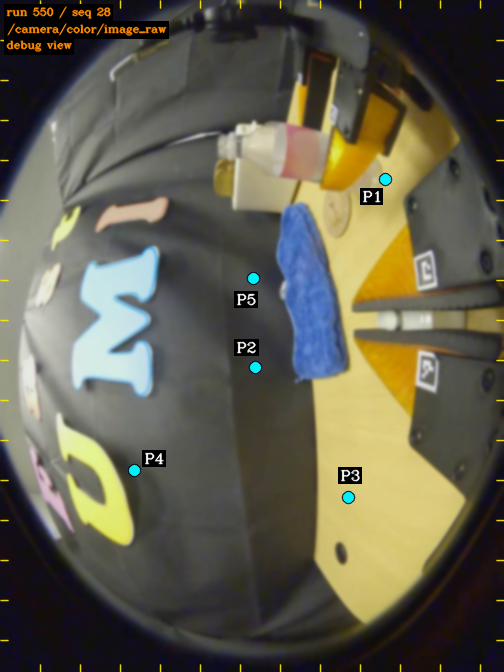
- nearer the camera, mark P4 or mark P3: mark P3
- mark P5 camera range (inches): 20
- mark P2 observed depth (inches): 18
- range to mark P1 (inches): 6
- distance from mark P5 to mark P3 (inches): 20
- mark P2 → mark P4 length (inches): 16
